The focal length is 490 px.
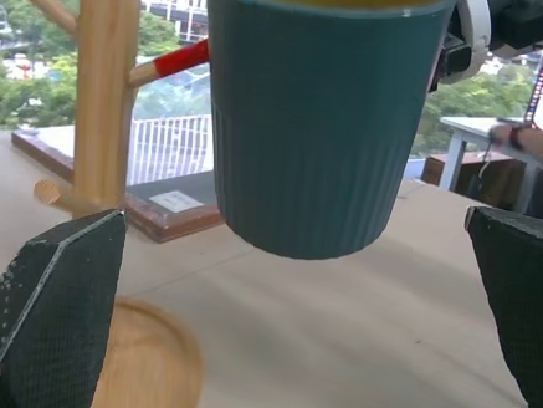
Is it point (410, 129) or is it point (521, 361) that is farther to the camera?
point (410, 129)

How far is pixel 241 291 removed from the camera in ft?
1.243

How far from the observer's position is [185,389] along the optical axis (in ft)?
0.858

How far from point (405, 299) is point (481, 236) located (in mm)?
323

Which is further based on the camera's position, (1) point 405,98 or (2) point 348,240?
(2) point 348,240

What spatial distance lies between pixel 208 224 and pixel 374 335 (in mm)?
186

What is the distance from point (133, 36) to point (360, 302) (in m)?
0.273

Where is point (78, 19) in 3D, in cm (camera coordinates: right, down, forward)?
(-7.7, -7.4, 19.4)

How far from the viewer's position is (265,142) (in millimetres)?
184

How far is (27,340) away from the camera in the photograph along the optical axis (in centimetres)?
6.1

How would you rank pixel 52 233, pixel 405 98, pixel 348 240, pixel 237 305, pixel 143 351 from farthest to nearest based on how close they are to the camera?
pixel 237 305 → pixel 143 351 → pixel 348 240 → pixel 405 98 → pixel 52 233

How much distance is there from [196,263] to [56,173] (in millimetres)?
216

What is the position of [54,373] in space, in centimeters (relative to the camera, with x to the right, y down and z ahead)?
(-3.0, 2.3, 6.6)

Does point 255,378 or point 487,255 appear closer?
point 487,255

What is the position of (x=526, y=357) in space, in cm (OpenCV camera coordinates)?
(4.2, 2.5, 8.2)

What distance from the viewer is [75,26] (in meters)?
0.197

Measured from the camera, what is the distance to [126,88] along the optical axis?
7.98 inches

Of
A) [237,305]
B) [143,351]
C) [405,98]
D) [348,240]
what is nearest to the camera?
[405,98]

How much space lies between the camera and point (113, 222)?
0.094 metres

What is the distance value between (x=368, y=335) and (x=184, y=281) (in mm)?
141

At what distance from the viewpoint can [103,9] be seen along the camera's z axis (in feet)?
0.616

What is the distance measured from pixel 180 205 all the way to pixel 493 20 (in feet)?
1.020

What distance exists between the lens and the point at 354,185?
7.30 inches
